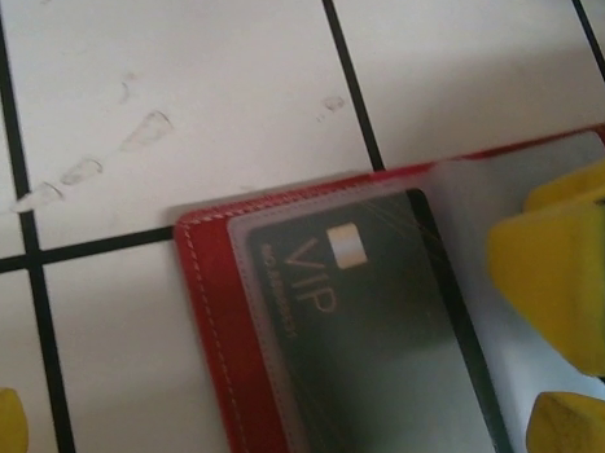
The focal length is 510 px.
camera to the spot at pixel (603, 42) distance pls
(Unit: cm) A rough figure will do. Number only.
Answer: 20
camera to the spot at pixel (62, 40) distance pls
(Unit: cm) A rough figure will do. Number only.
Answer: 14
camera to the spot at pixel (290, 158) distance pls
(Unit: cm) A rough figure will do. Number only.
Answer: 15
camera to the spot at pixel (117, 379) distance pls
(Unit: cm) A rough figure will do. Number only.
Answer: 12
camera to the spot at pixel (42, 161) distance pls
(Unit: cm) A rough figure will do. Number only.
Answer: 13
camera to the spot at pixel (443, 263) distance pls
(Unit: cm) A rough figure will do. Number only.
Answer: 15
